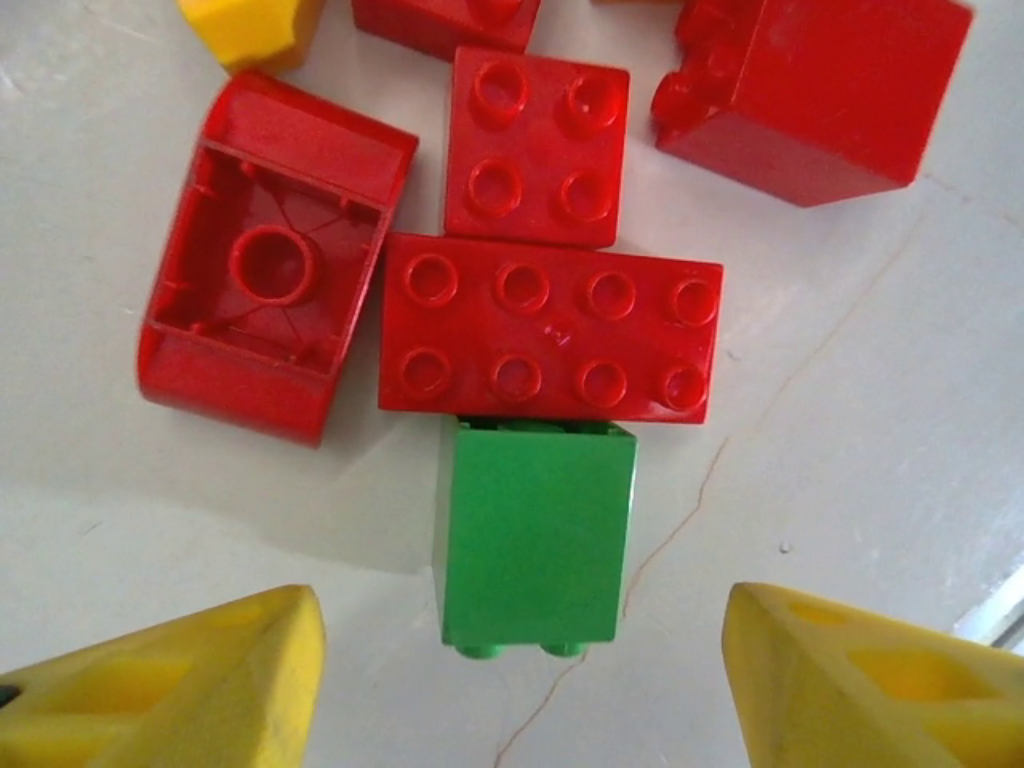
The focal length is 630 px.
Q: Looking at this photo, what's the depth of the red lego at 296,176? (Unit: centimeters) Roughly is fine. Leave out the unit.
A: 10
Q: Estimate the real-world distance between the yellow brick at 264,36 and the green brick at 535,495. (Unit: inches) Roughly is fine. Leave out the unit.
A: 4
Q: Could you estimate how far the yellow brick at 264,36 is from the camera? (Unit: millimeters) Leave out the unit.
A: 104
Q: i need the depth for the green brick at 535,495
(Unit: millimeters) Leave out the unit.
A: 106
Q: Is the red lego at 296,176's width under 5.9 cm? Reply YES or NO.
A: YES
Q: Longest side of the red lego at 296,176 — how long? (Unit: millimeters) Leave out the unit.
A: 56
